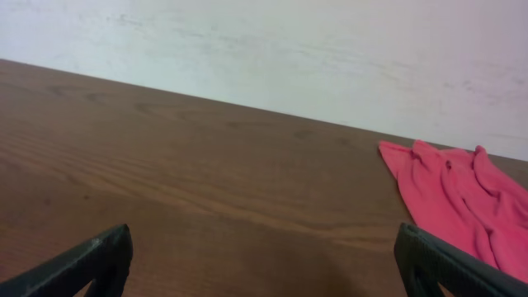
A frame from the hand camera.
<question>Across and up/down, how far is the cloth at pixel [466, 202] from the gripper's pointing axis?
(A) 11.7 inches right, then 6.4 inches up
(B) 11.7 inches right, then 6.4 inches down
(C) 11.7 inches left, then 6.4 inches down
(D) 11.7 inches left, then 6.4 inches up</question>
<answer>B</answer>
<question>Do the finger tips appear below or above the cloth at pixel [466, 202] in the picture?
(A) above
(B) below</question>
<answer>B</answer>
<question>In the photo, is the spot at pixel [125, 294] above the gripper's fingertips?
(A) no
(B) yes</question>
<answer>A</answer>
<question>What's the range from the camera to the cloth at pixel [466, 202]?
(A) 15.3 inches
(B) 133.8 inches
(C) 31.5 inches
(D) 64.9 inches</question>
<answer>A</answer>
